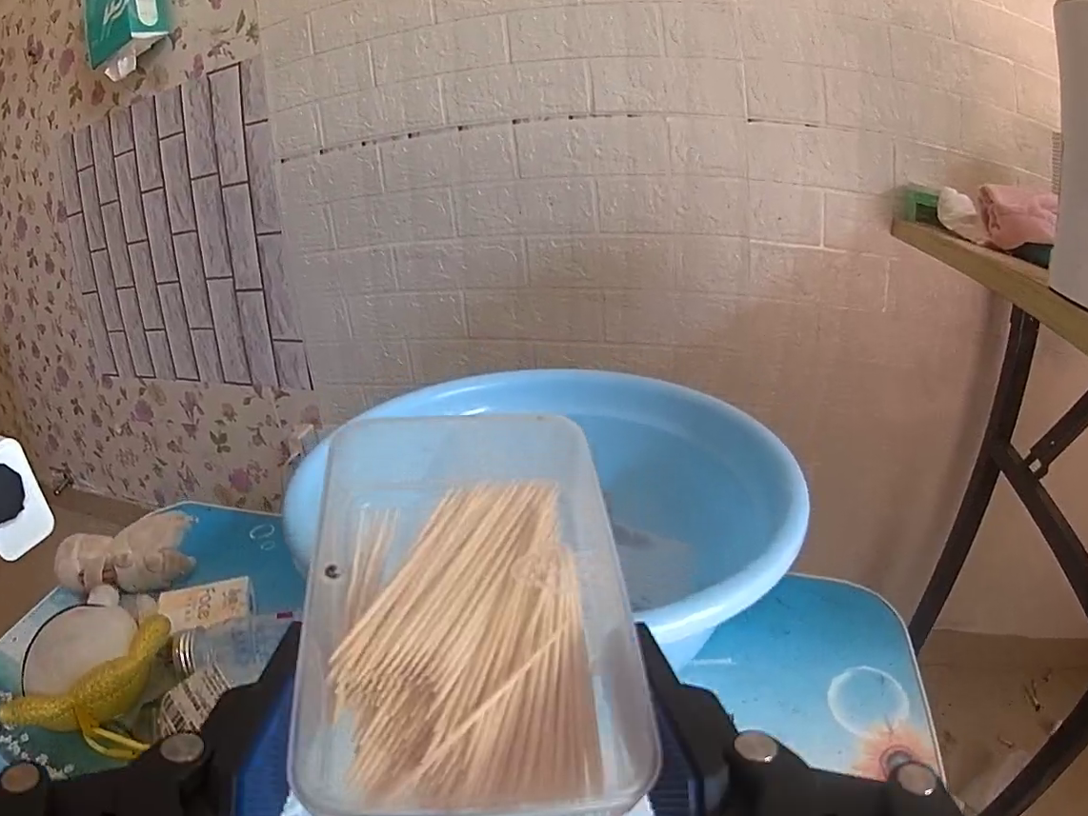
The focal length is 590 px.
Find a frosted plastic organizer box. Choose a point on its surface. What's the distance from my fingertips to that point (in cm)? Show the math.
Where the fingertips would meet: at (473, 640), depth ≈ 12.9 cm
Frosted plastic organizer box: at (535, 698), depth ≈ 9.8 cm
Ahead = object depth - fingertip depth = 9.8 - 12.9 = -3.1 cm
Right of the fingertips ≈ 1.1 cm
Down from the fingertips ≈ 0.2 cm
Total distance = √(ahead² + right² + down²) = √((-3.1)² + 1.1² + 0.2²) = 3.3 cm
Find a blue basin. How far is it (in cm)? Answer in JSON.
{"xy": [705, 495], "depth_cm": 32.1}
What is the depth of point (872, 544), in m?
0.750
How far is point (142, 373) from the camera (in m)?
1.146
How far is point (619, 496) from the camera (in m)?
0.375
